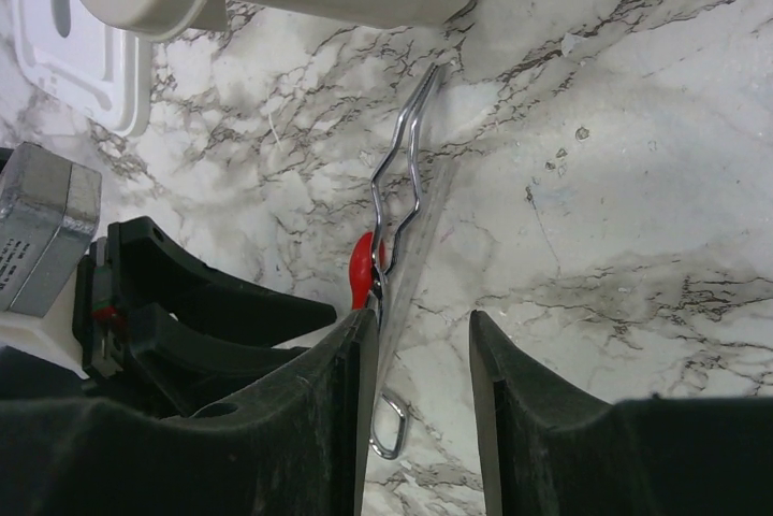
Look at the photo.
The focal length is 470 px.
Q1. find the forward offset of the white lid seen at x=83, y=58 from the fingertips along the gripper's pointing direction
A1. 30 cm.

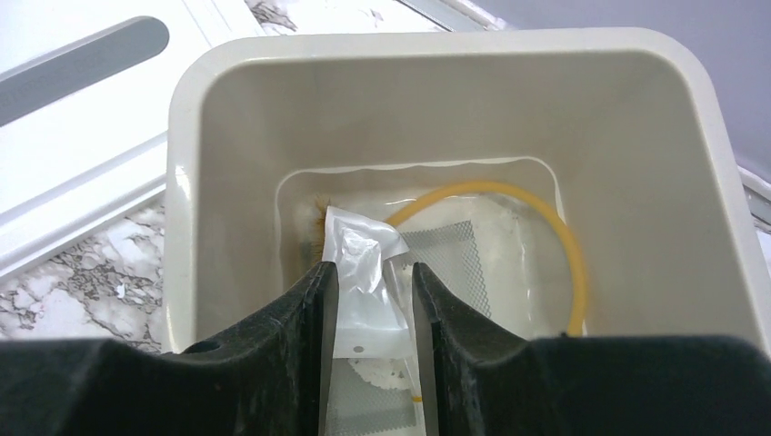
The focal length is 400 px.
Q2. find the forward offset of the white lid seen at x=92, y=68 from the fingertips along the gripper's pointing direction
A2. 18 cm.

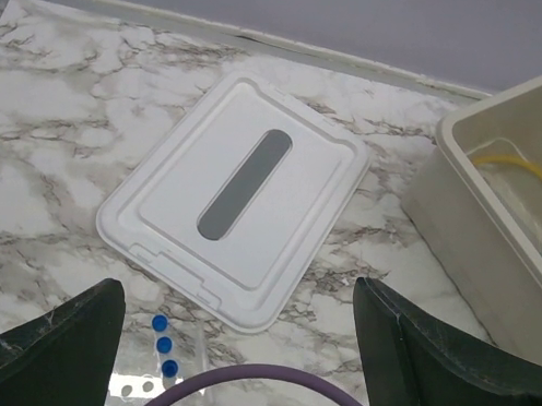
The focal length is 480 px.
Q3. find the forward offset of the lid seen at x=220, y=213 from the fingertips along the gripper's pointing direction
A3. 26 cm.

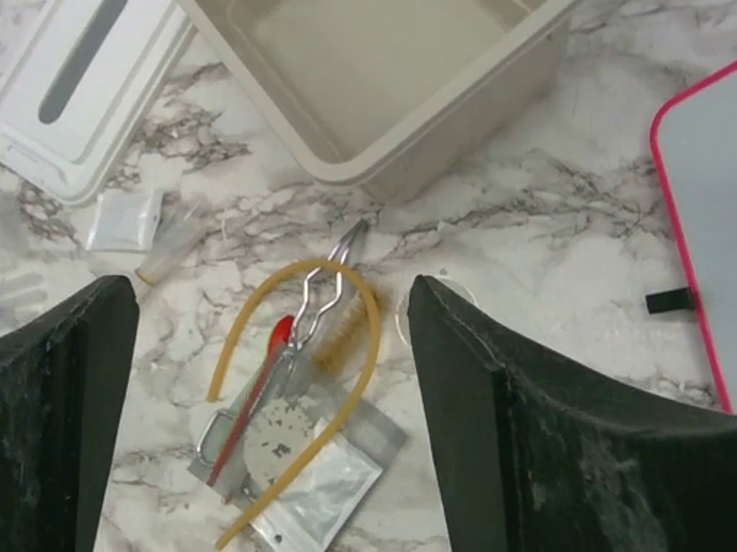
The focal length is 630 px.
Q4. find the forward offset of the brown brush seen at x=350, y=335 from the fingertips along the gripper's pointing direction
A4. 16 cm.

